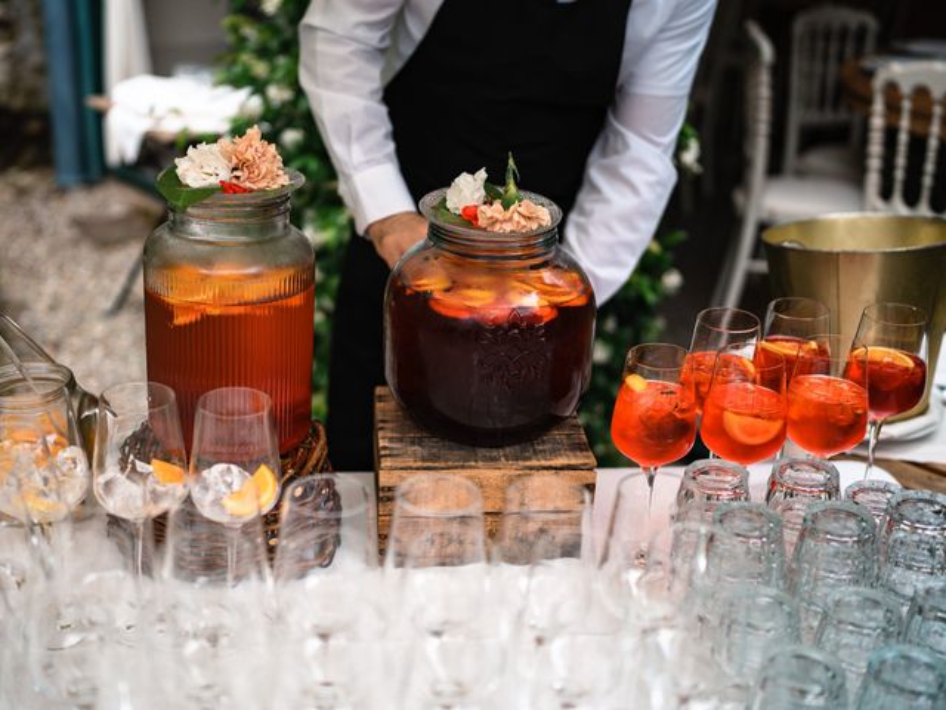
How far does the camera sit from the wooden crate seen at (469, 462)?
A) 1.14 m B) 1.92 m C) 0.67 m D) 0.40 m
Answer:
B
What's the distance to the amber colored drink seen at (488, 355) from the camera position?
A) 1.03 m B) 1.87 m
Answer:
B
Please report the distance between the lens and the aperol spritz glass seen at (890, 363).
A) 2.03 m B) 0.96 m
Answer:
A
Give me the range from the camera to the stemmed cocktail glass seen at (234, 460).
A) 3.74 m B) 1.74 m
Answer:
B
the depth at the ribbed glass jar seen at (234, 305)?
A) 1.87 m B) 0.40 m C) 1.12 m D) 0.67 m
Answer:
A
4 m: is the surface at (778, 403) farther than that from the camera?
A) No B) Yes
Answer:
A
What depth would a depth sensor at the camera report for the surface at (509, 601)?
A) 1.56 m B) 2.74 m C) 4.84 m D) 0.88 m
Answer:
A
